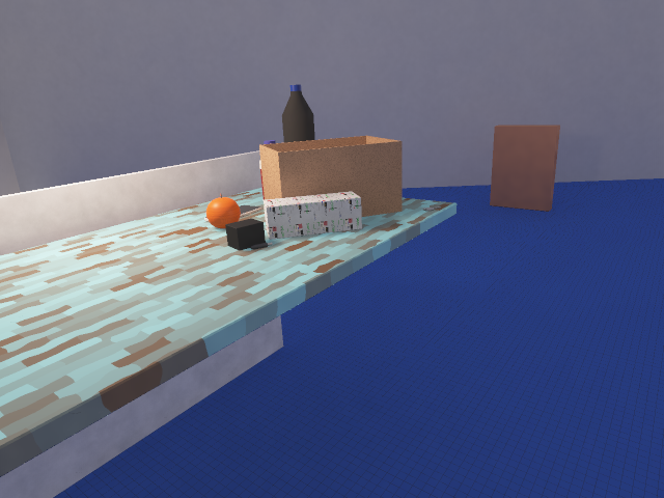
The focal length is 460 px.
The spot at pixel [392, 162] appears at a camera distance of 1094 mm.
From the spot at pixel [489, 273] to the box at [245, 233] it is 1792 mm.
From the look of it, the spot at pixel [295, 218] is 969 mm from the camera.
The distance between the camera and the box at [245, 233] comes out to 910 mm.
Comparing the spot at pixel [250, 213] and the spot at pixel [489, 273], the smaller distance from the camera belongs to the spot at pixel [250, 213].
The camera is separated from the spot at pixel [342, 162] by 1051 mm.
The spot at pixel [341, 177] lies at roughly 1061 mm from the camera.
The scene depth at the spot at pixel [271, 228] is 964 mm.
